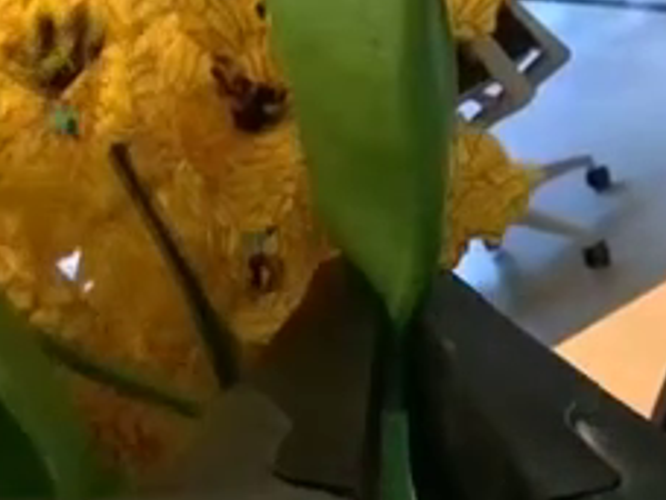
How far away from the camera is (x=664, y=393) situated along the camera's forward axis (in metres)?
0.299

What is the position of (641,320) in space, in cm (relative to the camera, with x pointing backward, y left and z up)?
(-48.5, -15.4, -3.4)

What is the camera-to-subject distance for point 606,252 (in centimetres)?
220.2

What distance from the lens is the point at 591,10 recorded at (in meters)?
3.658

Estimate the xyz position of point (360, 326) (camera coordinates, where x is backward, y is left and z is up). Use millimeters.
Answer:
(-89, -2, -7)

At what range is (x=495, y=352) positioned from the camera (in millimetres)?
83

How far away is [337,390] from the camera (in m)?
0.076

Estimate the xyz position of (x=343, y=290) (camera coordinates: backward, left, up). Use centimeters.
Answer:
(-9.7, -0.1, -0.4)

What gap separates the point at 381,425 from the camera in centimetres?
7.6

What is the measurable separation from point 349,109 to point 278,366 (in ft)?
0.086

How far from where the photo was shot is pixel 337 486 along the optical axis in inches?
2.45

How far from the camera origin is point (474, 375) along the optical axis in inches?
3.11

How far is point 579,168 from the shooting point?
2.619 m
